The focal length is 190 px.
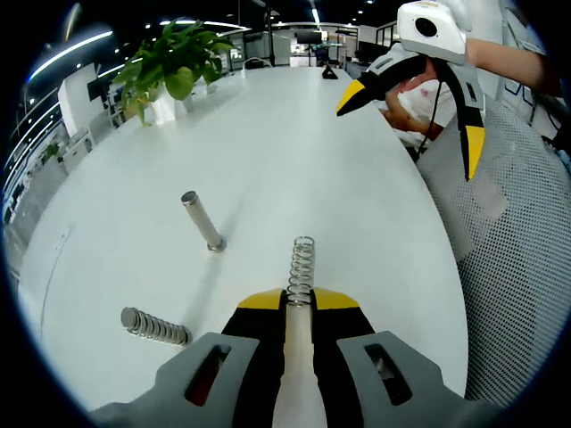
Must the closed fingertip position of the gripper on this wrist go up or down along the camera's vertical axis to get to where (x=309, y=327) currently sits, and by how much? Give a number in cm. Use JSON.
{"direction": "down", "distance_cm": 2.0}

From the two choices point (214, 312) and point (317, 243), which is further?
point (317, 243)

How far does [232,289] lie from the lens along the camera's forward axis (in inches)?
4.92

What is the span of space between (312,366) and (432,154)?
281 millimetres

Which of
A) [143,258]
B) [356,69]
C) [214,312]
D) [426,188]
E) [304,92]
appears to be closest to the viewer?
[214,312]

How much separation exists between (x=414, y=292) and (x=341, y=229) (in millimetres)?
84

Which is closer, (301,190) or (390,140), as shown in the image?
(301,190)

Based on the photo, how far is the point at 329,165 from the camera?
0.226 metres

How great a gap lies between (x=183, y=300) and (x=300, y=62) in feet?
17.730

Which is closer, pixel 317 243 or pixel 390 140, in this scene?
pixel 317 243

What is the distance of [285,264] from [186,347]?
102 millimetres

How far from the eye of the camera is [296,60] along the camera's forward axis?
3863 millimetres

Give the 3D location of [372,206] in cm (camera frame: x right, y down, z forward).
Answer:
(7.9, -0.1, 17.7)

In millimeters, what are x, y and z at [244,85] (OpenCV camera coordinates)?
(-211, -537, 684)

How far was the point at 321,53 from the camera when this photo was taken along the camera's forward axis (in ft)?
11.937

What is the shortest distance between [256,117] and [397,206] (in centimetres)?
31.8

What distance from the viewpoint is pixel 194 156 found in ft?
0.851

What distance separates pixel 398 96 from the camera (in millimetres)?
730

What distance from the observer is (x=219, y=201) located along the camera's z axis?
0.616 feet

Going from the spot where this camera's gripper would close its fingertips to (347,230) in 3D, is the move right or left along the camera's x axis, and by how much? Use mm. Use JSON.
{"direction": "right", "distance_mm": 44}

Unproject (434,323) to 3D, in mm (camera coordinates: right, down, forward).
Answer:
(108, 88, 92)

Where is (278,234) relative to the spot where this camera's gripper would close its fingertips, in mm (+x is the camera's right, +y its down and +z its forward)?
(-16, -35, 43)

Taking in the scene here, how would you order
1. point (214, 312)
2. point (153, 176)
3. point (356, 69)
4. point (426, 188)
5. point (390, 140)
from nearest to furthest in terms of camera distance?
point (214, 312) < point (426, 188) < point (153, 176) < point (390, 140) < point (356, 69)

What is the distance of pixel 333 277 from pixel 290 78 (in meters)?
0.917

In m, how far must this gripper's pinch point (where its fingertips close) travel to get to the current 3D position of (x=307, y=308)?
0.014

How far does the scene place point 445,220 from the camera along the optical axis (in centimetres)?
16.8

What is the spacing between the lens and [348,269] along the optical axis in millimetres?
134
